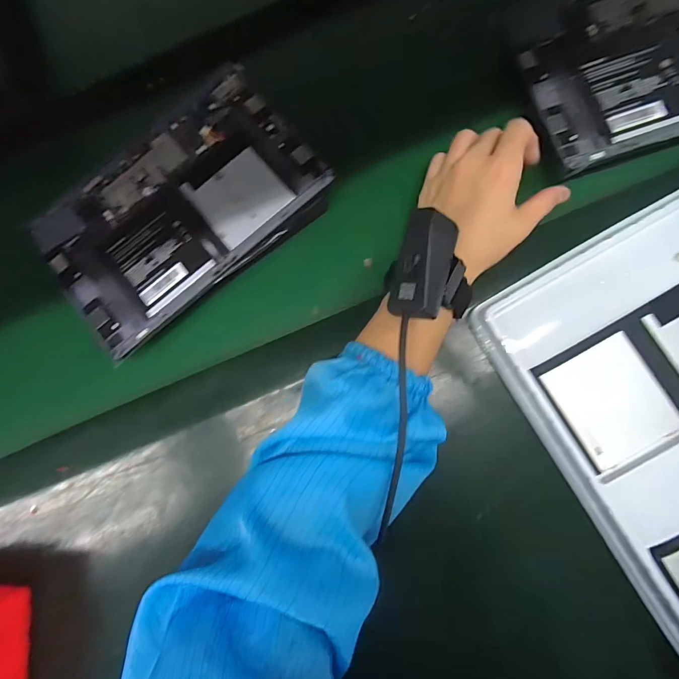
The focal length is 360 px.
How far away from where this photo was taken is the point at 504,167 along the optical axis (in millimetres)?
267

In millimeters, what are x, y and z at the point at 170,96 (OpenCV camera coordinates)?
(-172, -246, 369)

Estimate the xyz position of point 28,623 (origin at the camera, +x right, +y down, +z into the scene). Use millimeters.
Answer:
(-259, 237, 304)

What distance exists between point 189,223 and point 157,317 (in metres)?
0.090

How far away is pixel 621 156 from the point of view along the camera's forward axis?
1.012 ft

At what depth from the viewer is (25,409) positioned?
429 mm

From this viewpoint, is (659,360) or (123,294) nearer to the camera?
(659,360)

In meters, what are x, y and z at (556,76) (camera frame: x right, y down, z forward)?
(0.192, -0.232, 0.322)

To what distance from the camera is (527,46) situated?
0.324m

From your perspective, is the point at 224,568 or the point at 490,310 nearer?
the point at 224,568

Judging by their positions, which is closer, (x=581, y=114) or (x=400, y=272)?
(x=400, y=272)

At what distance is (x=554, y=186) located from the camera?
0.307 meters

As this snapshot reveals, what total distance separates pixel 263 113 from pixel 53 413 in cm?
43.6

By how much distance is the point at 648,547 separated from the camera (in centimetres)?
27.2

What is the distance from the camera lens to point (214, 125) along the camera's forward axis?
344 mm

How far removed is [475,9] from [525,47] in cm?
7.2

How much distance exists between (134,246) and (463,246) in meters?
0.287

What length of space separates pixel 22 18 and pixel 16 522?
1.769ft

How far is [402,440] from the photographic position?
0.788ft

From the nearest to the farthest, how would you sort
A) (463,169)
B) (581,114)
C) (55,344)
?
(463,169), (581,114), (55,344)

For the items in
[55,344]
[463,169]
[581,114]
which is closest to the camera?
[463,169]

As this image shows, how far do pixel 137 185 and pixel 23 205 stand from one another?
0.185 m

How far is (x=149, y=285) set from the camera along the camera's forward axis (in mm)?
326
